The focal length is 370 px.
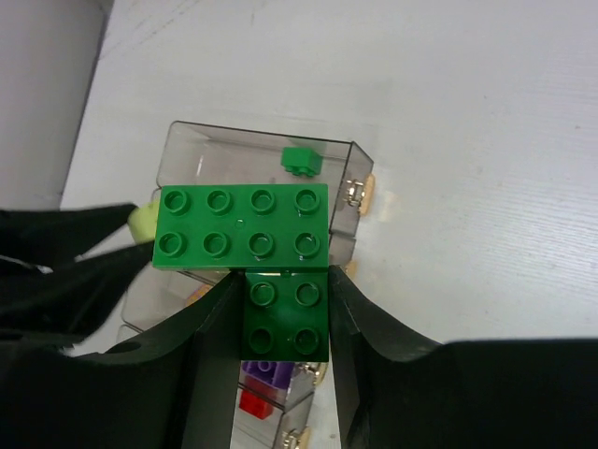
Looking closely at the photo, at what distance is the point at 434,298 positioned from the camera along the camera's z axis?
328mm

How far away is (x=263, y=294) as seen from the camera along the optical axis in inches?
5.18

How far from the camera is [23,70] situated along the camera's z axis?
0.58 metres

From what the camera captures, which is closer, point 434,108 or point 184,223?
point 184,223

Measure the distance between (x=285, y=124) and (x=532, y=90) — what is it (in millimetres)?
239

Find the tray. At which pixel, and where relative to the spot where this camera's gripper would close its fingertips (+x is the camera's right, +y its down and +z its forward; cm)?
(188,140), offset (-12.9, -12.2, 29.1)

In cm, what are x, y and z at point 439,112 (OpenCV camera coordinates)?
(13.0, -10.7, 34.4)

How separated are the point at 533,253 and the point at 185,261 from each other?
286 millimetres

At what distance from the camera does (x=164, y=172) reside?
0.42m

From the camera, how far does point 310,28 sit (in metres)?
0.42

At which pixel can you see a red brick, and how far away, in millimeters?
(253,402), 370 millimeters

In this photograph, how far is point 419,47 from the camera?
1.178 feet

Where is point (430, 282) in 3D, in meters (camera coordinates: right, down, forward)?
(0.116, 0.050, 0.331)

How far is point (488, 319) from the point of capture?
1.009 ft

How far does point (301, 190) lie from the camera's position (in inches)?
5.15

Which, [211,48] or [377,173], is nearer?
[377,173]

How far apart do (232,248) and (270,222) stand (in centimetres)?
1.6

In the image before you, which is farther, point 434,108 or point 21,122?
point 21,122

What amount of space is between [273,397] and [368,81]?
0.34 meters
